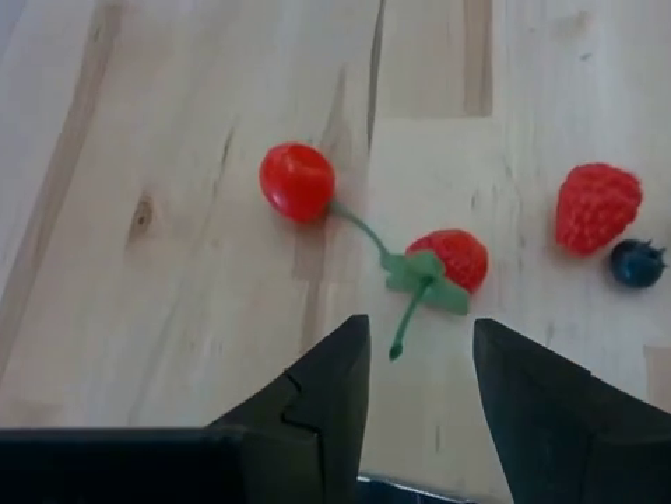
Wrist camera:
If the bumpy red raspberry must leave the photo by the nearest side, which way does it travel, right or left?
right
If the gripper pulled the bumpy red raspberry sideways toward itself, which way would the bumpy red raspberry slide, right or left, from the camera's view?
left
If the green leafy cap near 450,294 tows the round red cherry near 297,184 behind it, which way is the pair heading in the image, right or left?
right
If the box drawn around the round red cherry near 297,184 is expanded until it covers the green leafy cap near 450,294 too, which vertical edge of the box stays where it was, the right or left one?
left
